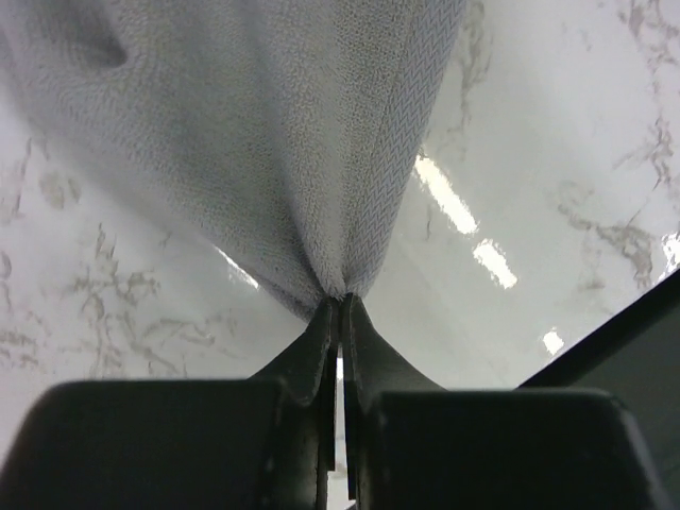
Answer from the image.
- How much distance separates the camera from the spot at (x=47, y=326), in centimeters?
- The z-distance from the camera to the spot at (x=47, y=326) is 15.0 cm.
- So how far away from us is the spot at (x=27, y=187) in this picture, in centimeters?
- The camera sees the spot at (x=27, y=187) at a depth of 13.9 cm.
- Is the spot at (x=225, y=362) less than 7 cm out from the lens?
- no
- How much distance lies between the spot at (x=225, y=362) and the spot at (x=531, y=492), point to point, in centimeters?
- The distance separating the spot at (x=225, y=362) and the spot at (x=531, y=492) is roughly 14.4 cm.
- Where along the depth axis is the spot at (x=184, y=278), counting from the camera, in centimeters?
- Measured from the camera, the spot at (x=184, y=278) is 15.0 cm away.
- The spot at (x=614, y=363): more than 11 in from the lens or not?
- no
